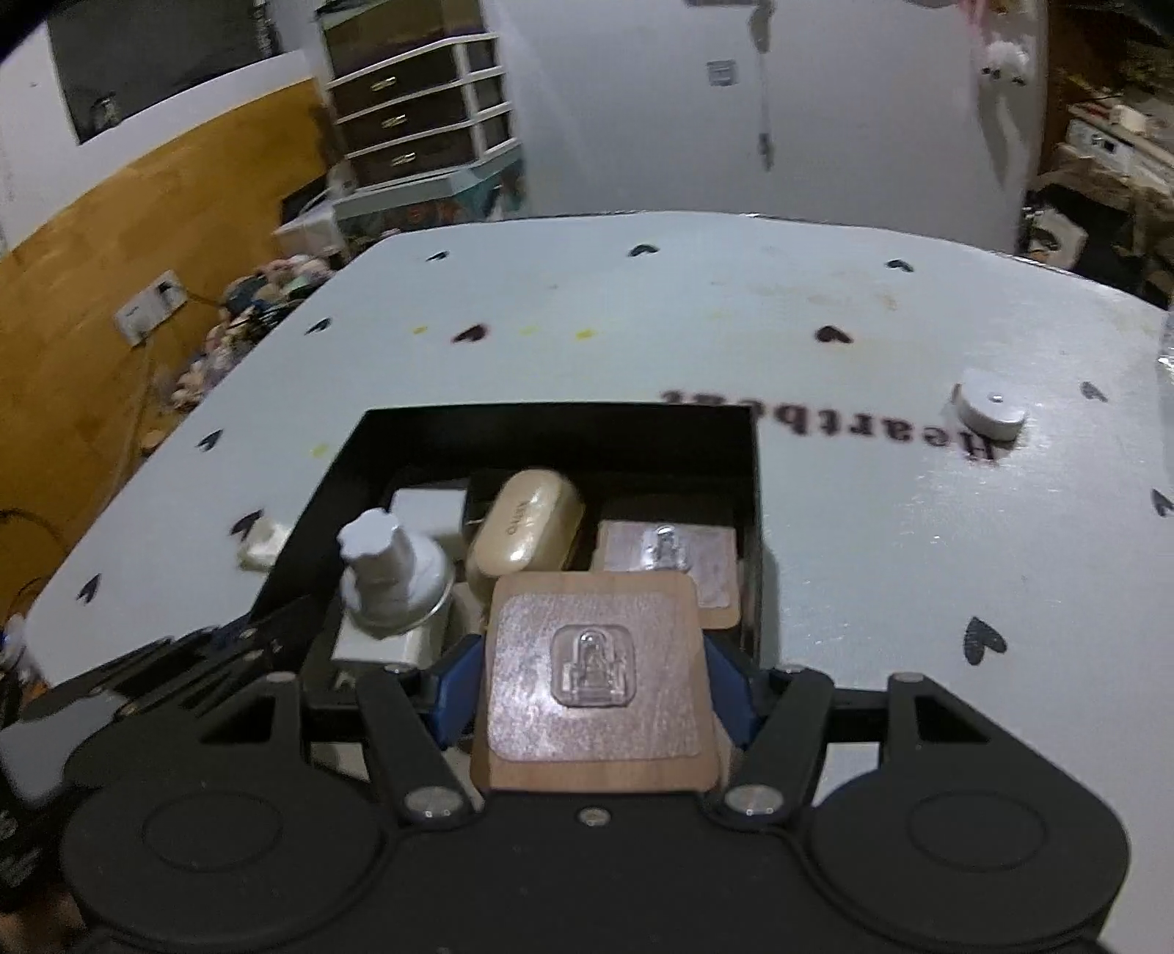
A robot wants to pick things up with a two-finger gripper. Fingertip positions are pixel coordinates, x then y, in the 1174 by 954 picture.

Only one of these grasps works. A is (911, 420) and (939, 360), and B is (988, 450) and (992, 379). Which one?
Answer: B

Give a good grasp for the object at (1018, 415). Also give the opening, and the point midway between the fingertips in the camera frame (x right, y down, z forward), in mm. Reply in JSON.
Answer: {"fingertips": [[939, 387], [1034, 436]], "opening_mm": 74, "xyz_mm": [250, -63, 284]}

